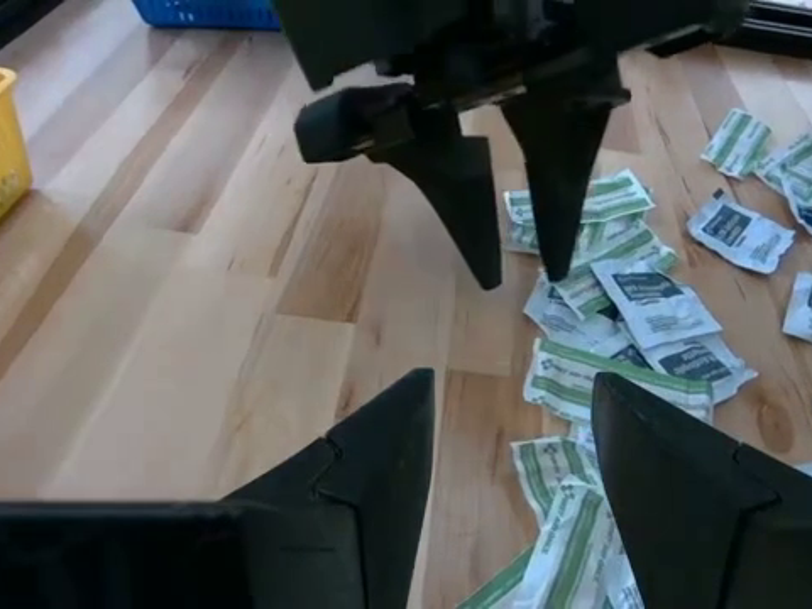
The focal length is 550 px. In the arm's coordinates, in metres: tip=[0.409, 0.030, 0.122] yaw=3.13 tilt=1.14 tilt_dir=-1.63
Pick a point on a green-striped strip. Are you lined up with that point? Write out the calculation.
Green-striped strip: pixel (504, 582)
Where the gripper would land if it went straight down: (464, 596)
Gap right in the image ≈ 0.015 m
Gap up in the image ≈ 0.004 m
Image right, in the arm's axes = (cos(yaw), sin(yaw)) = (cos(3.13), sin(3.13)) = (-1.000, 0.012)
Image up, in the arm's axes = (-sin(yaw), cos(yaw)) = (-0.012, -1.000)
Move = gap right × image right + gap up × image up = 0.015 × (-1.000, 0.012) + 0.004 × (-0.012, -1.000) = (-0.015, -0.004) m
New position = tip + move = (0.409, 0.030) + (-0.015, -0.004) = (0.394, 0.026) m
Length of the move = √((-0.015)² + (-0.004)²) = 0.016 m
Lined up (within 0.02 m)? 0.016 < 0.02, so yes
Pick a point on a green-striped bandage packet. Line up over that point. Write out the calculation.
Green-striped bandage packet: pixel (733, 151)
Where the gripper would land if it went straight down: (464, 596)
Gap right in the image ≈ 0.189 m
Gap up in the image ≈ 0.296 m
Image right, in the arm's axes = (cos(yaw), sin(yaw)) = (cos(3.13), sin(3.13)) = (-1.000, 0.012)
Image up, in the arm's axes = (-sin(yaw), cos(yaw)) = (-0.012, -1.000)
Move = gap right × image right + gap up × image up = 0.189 × (-1.000, 0.012) + 0.296 × (-0.012, -1.000) = (-0.193, -0.294) m
New position = tip + move = (0.409, 0.030) + (-0.193, -0.294) = (0.216, -0.264) m
Length of the move = √((-0.193)² + (-0.294)²) = 0.352 m
Lined up to begin with (within 0.02 m)? 0.352 ≥ 0.02, so no
